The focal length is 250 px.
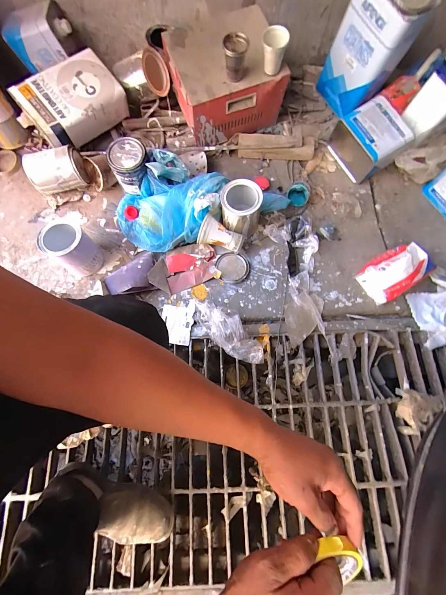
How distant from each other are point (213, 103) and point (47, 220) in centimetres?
60.4

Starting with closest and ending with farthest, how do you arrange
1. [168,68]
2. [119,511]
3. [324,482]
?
[324,482] → [119,511] → [168,68]

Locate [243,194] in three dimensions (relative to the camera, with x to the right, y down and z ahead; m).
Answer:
(0.060, -0.299, 0.711)

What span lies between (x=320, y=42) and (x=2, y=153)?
111.7 cm

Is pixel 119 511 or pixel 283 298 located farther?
pixel 283 298

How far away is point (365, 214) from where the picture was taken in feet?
2.530

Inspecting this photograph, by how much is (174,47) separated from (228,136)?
0.252 meters

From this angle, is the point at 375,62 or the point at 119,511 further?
the point at 375,62

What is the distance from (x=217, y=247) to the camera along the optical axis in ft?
2.416

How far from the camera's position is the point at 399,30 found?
0.576m

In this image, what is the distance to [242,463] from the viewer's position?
1.925 ft

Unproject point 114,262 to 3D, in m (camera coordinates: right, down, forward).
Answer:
(-0.322, -0.105, 0.729)

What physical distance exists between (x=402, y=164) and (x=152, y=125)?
0.787 metres

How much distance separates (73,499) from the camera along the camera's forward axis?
1.475 feet

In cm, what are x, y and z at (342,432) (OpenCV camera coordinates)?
(29.5, 33.3, 60.6)

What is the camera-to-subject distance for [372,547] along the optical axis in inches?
22.07

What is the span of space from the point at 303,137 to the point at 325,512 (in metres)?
0.915

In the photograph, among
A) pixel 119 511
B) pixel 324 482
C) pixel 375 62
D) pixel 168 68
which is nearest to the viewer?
pixel 324 482

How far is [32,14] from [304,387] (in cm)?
124.3

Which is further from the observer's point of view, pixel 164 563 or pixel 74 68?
pixel 74 68

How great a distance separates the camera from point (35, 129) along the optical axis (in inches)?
31.34

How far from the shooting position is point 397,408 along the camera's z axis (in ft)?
2.055

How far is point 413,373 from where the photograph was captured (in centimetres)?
63.9
